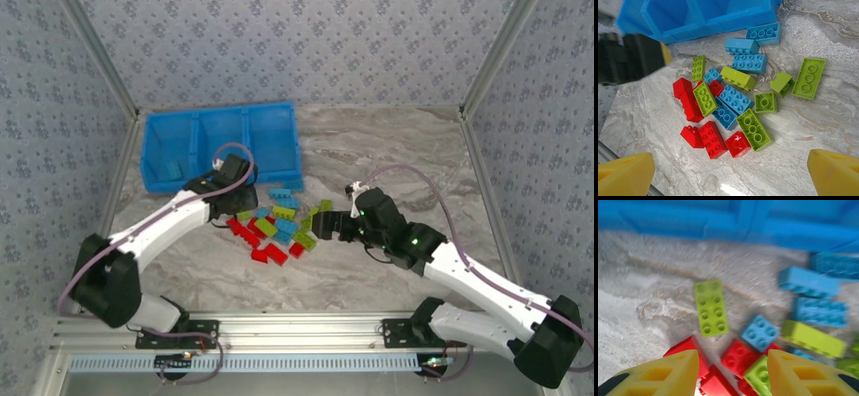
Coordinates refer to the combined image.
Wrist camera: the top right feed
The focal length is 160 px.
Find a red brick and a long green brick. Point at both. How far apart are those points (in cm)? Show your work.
Red brick: pixel (738, 143), depth ≈ 26.2 cm
Long green brick: pixel (753, 130), depth ≈ 26.3 cm
Offset in the image plane ≈ 3.3 cm
Depth offset = 26.3 - 26.2 = 0.1 cm
Straight-line distance = √(offset in the image plane² + depth offset²) = √(3.3² + 0.1²) = 3.3 cm
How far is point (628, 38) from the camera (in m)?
0.211
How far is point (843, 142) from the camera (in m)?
0.208
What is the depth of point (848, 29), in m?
0.243
